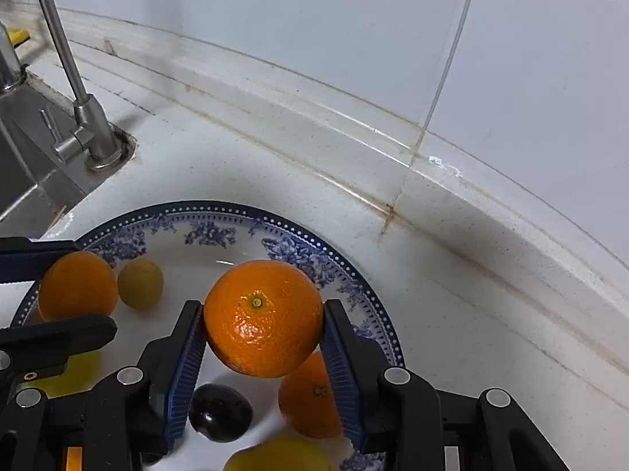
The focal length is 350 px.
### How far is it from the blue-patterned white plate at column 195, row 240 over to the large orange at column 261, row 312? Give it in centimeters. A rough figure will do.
11 cm

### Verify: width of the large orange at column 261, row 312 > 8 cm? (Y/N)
N

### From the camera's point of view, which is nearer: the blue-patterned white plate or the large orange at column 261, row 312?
the large orange

